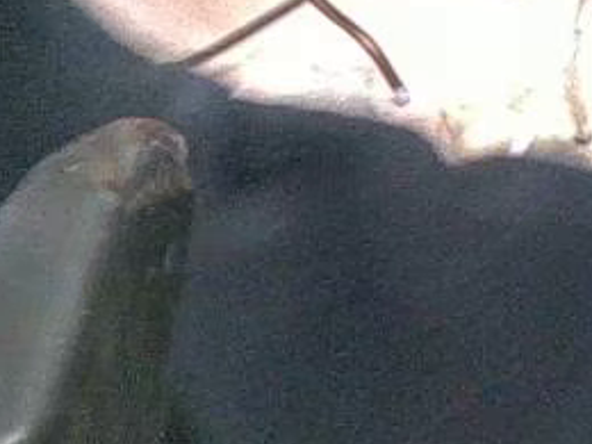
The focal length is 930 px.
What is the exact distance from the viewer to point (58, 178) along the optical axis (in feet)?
0.26

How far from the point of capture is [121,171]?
0.08 m

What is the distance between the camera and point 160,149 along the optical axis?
0.09m

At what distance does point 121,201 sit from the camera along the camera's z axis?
2.95 inches

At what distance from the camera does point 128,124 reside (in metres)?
0.09

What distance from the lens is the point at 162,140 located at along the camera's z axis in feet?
0.29

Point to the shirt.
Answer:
[374,370]

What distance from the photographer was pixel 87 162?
0.266 feet

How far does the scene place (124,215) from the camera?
0.243 ft
